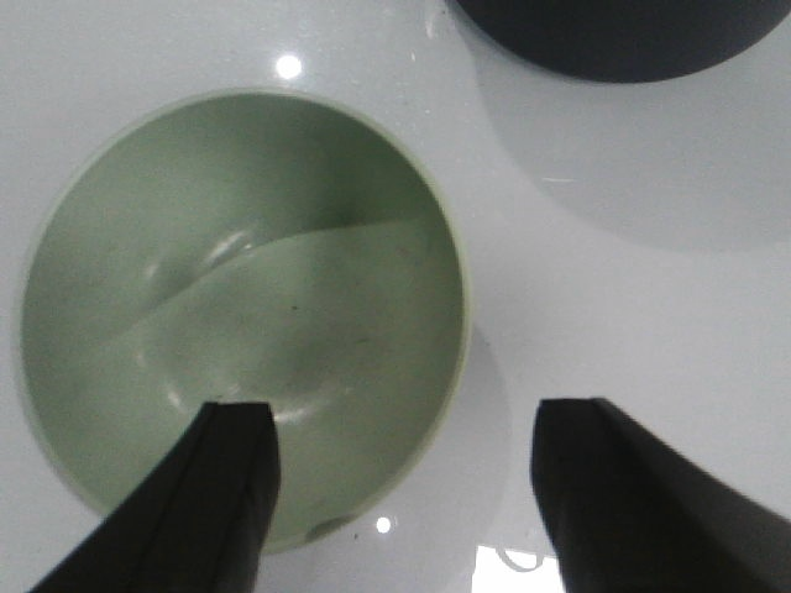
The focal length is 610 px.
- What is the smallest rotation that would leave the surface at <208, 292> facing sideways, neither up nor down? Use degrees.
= 77
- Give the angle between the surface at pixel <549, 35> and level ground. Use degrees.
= 87
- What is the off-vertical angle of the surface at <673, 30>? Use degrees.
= 2
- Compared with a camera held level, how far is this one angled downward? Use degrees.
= 81
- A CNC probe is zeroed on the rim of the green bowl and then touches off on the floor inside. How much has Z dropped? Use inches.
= 2.1
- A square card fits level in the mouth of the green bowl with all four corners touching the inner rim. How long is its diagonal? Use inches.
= 5.1
